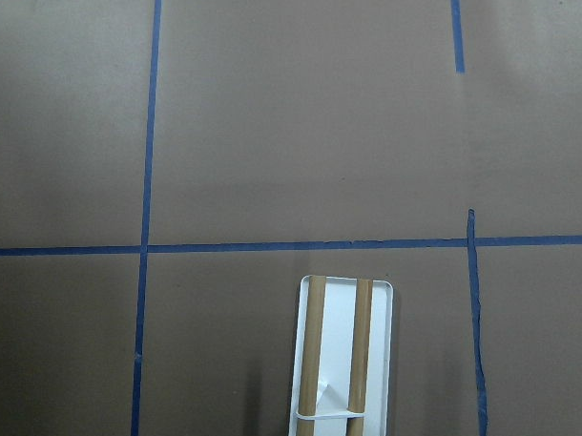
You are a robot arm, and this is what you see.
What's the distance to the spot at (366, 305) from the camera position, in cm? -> about 40.6cm
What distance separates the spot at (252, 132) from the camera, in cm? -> about 57.8cm
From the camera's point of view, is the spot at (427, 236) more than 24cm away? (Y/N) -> Y
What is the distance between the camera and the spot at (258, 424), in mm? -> about 513mm
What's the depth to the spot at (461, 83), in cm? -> about 53.7cm
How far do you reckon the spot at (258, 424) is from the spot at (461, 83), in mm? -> about 471mm
